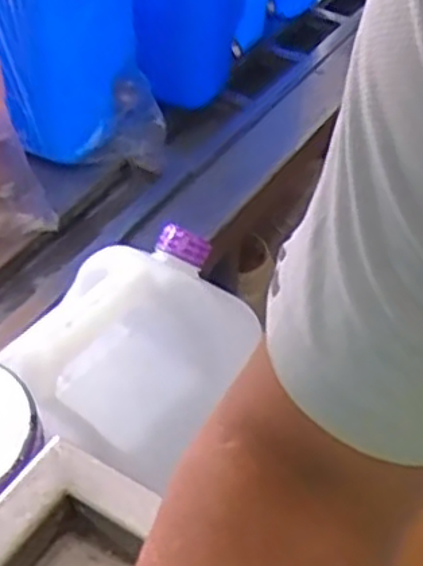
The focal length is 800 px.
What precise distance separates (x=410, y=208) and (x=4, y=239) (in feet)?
2.326

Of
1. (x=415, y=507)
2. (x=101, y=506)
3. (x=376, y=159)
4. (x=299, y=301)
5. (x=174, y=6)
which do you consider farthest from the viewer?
(x=174, y=6)

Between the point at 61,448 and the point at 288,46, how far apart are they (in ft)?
3.625

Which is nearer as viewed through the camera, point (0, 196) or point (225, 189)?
point (0, 196)

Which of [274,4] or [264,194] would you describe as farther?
[274,4]

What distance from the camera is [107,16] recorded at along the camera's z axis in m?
0.919

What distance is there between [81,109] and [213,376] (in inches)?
20.75

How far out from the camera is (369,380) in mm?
279

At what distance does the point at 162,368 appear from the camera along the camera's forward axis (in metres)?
0.591

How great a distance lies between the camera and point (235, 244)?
1.002 metres

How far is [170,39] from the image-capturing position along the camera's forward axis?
1.036m

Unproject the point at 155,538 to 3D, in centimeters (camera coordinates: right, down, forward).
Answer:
(-2.3, 10.5, 33.5)

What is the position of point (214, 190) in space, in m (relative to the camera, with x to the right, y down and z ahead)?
(0.004, -0.117, 1.013)

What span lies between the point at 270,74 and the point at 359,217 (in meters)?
1.166

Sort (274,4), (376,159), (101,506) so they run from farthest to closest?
1. (274,4)
2. (101,506)
3. (376,159)

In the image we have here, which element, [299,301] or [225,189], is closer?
[299,301]

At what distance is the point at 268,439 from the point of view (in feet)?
1.085

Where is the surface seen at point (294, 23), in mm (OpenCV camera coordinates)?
(145, -453, 1387)

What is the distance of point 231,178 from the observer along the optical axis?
102.6 centimetres

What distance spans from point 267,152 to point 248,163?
3.6 cm

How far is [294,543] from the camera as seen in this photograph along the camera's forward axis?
1.052 ft

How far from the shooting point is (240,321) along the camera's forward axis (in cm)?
61.0

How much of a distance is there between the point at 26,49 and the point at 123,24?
12.7 centimetres
